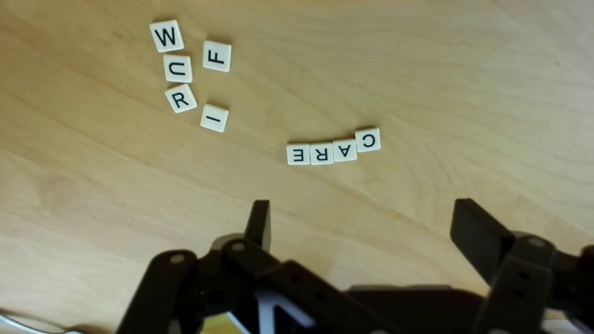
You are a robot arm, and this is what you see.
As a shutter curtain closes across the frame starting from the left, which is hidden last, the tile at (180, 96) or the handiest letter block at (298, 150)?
the handiest letter block
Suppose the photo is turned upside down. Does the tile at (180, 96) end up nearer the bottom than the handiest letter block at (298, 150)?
yes
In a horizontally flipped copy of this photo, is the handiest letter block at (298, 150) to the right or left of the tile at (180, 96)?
left
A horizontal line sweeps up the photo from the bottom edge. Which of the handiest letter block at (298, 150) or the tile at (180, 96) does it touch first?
the handiest letter block
